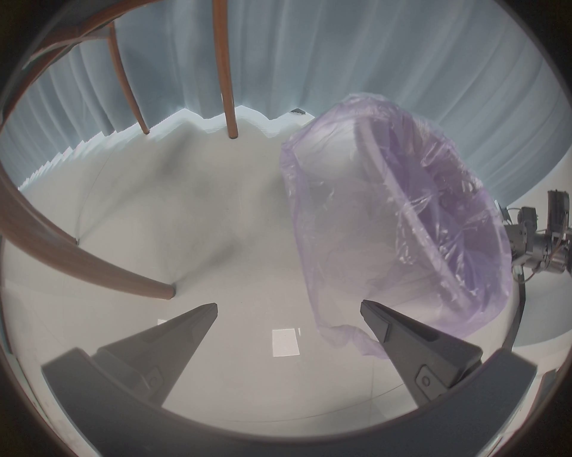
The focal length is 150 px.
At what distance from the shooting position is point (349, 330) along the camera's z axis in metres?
0.24

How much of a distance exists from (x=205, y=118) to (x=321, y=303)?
23.67 inches

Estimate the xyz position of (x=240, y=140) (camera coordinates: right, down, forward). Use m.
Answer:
(-0.132, -0.256, 0.399)

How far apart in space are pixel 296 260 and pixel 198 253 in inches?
7.49

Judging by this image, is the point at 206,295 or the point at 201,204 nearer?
the point at 206,295

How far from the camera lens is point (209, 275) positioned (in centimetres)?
25.8

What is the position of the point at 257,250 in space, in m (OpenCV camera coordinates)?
(-0.054, 0.042, 0.289)

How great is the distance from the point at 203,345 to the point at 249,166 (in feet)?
1.29

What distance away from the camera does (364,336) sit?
0.771 feet

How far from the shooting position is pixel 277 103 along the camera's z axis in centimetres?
37.1

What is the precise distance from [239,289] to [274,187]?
230 millimetres

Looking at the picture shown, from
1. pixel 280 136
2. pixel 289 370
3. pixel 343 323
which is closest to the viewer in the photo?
pixel 289 370

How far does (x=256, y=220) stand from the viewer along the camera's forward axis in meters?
0.31

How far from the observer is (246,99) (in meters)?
0.41

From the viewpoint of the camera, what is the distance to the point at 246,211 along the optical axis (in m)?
0.32

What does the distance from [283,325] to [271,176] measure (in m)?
0.32

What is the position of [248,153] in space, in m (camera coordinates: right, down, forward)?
(-0.100, -0.204, 0.383)

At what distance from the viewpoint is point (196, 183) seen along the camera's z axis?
32.8cm

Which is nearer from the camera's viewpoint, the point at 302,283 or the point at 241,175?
the point at 302,283

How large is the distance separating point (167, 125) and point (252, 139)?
1.149ft

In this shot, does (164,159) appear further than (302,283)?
Yes

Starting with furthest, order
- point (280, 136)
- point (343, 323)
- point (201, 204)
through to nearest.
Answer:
point (280, 136)
point (201, 204)
point (343, 323)

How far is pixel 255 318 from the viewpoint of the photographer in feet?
0.79
